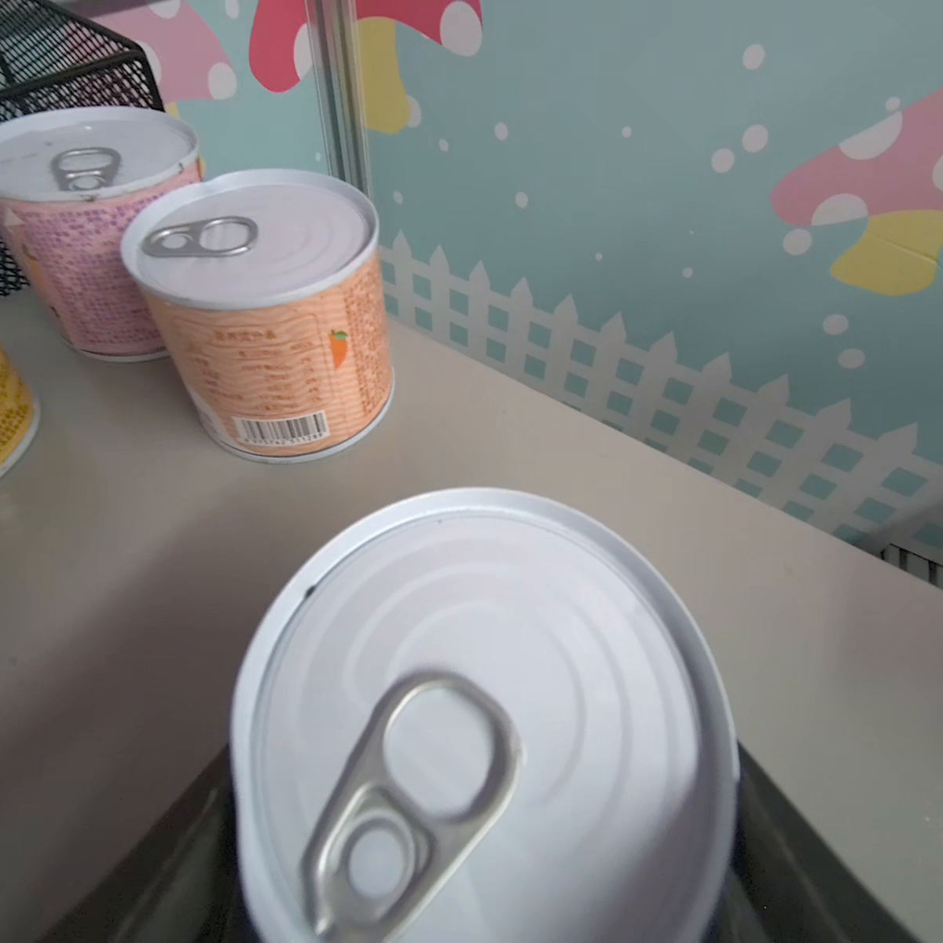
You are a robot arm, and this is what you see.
What's the minimum gripper opening that fits around the orange can at pixel x=253, y=266? Answer: 2.7in.
Of the two, the orange can at pixel x=253, y=266 and the pink-white can at pixel x=64, y=171, which is closest to the camera? Answer: The orange can.
Range to the silver-white pull-tab lid at pixel x=353, y=915? Answer: 2.5in.
